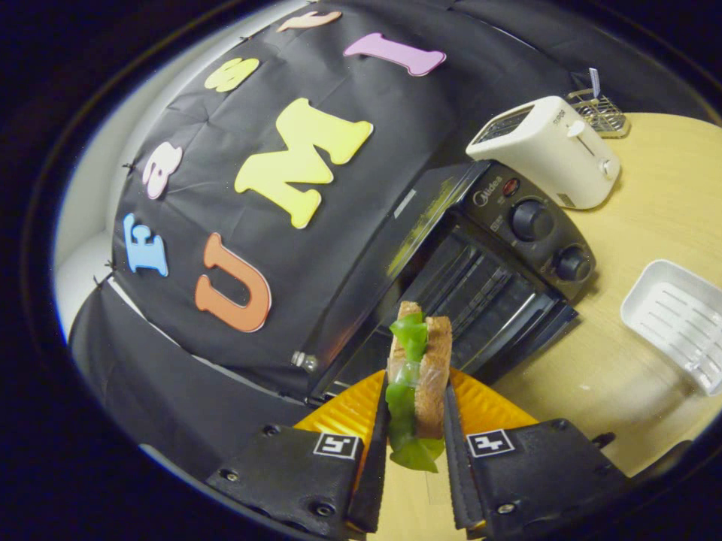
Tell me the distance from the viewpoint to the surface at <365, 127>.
51.1 cm
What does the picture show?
A gripper holds a sandwich with green leaves in front of a black toaster oven, with a white toaster and a white tray on a table and colourful letters on a black cloth.
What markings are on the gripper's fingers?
Black and white square tags
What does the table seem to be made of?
Light-coloured wood
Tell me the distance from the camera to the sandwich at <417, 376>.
11.0 cm
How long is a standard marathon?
A standard marathon is about 42.2 kilometres long.
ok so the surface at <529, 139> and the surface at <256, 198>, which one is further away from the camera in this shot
the surface at <256, 198>
